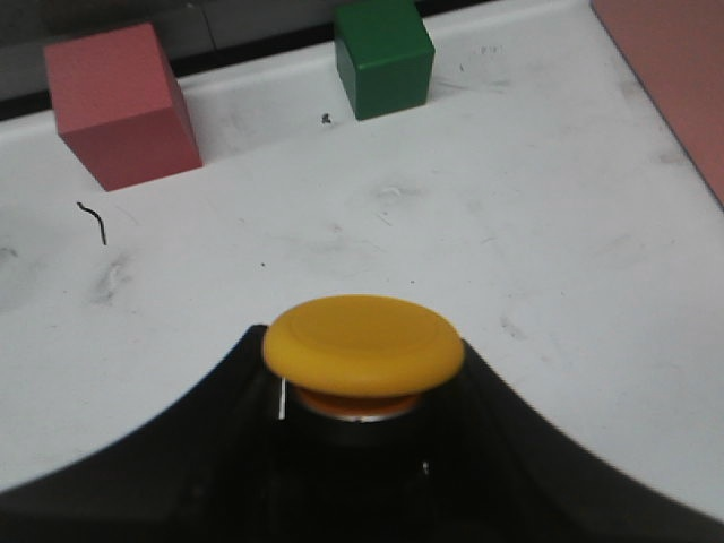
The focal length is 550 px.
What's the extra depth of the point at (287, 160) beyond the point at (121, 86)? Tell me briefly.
By about 0.057 m.
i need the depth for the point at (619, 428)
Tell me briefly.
Its depth is about 0.288 m.
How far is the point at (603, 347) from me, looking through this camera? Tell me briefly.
0.306 m from the camera.
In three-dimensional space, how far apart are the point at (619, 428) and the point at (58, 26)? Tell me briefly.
Looks like 0.373 m.
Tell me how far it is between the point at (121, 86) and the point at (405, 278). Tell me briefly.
Roughly 0.186 m.
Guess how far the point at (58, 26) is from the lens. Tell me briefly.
Estimated at 0.313 m.
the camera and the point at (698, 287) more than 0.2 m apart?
yep
